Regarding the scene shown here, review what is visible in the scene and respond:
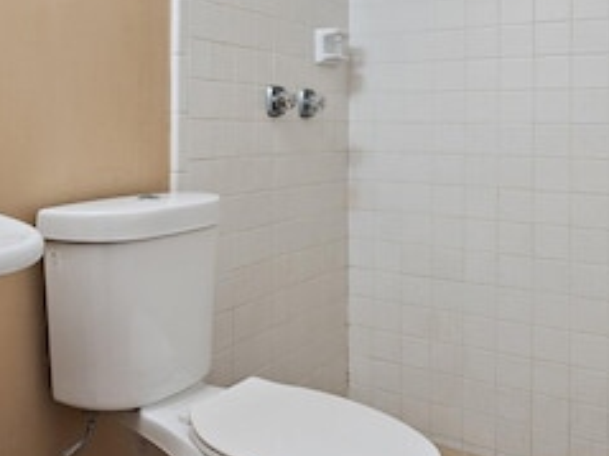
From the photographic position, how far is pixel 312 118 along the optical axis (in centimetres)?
226

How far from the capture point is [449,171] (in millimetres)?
2365

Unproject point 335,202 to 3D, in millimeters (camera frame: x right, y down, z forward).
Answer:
(90, -95, 2449)

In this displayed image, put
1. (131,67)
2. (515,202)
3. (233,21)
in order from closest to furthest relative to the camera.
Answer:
(131,67) → (233,21) → (515,202)

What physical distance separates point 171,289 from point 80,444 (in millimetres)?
391

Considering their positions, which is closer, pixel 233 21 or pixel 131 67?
pixel 131 67

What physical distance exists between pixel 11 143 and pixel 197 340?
0.55 m

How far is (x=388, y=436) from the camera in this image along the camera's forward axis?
1.33 meters

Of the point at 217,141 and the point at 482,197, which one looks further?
the point at 482,197

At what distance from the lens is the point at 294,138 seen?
7.20 ft

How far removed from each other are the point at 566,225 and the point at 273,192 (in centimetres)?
86

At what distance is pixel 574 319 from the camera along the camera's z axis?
7.37 ft

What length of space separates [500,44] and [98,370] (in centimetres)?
154

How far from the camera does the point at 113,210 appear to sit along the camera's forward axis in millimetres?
1375

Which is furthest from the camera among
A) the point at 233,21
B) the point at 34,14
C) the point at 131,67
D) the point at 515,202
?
the point at 515,202

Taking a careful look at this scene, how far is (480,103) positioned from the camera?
7.54 feet

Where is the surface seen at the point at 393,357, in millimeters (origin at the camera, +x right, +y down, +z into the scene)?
(277, 412, 2516)

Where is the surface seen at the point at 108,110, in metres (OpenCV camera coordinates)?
(-0.44, -0.26, 1.55)

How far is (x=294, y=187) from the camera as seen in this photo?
222 cm

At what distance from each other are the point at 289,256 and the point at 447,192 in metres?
0.56

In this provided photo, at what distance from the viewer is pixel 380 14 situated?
2.41m

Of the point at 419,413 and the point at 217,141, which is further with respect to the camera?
the point at 419,413

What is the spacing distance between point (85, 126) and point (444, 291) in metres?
1.35
